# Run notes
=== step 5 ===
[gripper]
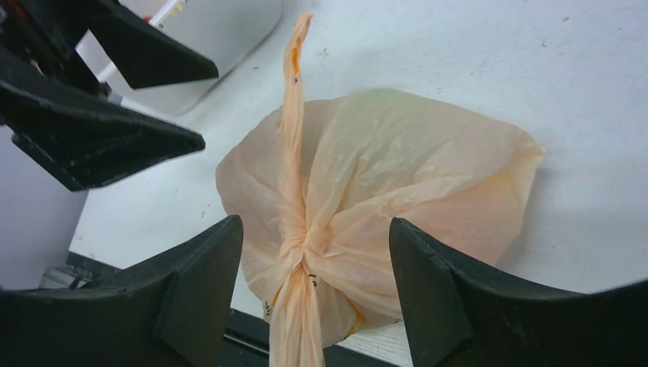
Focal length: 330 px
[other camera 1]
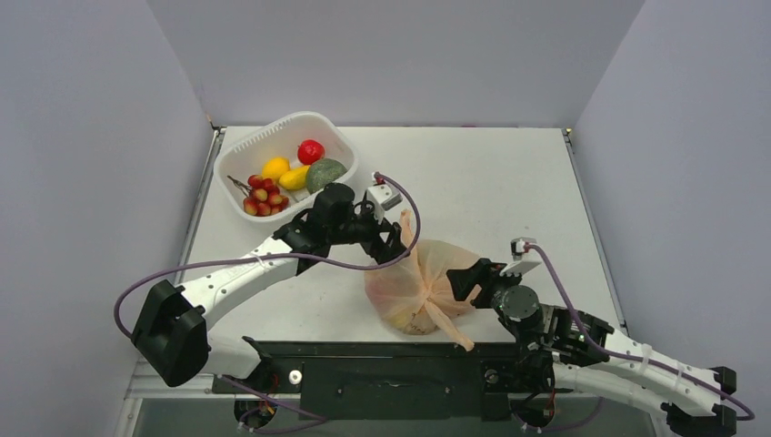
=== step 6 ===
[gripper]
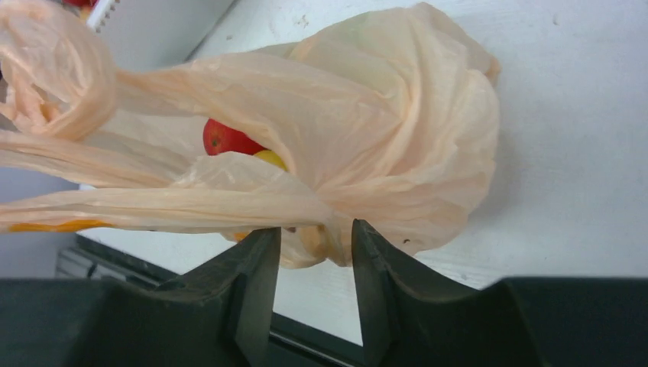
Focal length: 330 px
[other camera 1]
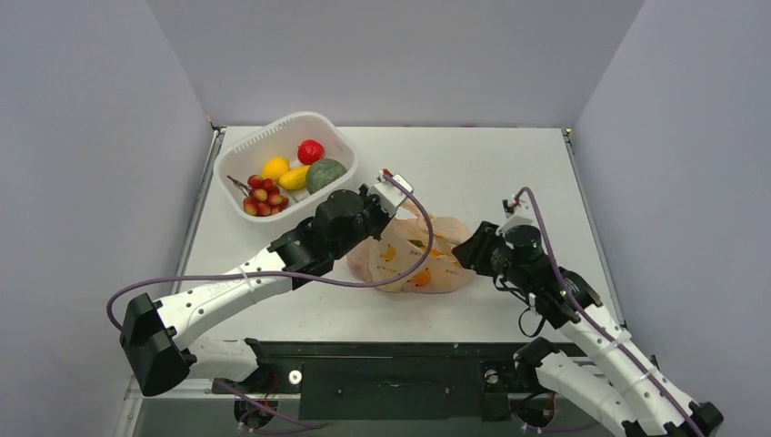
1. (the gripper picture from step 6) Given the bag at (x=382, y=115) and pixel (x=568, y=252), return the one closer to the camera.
The bag at (x=382, y=115)
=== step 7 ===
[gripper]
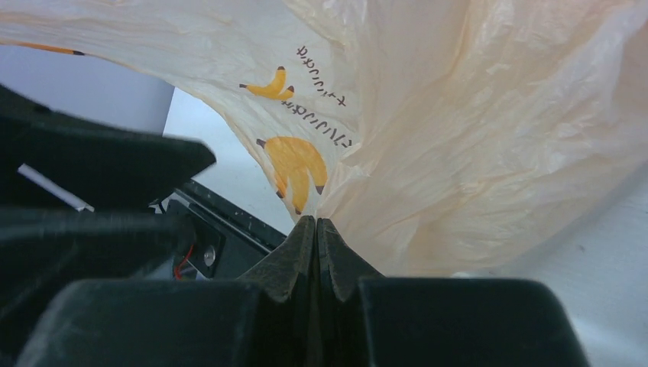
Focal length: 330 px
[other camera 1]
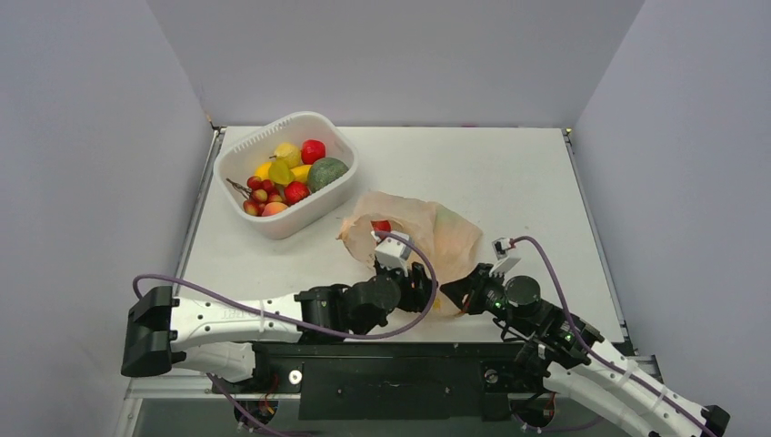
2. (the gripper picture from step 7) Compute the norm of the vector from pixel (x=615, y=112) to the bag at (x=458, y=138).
90 millimeters
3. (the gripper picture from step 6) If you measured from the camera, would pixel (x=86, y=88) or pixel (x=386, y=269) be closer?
Pixel (x=386, y=269)
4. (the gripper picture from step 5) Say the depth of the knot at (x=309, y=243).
244 millimeters
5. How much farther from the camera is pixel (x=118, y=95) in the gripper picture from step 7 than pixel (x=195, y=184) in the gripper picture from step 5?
165 millimeters
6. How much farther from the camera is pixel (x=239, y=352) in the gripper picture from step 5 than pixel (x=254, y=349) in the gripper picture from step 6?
289 millimeters
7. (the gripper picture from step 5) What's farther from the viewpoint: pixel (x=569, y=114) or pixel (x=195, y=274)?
Pixel (x=569, y=114)
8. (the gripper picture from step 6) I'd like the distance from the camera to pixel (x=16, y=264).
634 millimeters
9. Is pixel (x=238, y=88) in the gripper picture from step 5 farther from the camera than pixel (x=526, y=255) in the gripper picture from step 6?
Yes
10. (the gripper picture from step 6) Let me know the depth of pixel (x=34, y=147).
120 millimeters
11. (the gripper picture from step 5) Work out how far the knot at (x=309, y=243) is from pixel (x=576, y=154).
233 millimeters
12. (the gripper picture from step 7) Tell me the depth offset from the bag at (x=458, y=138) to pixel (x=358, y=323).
-203 millimeters
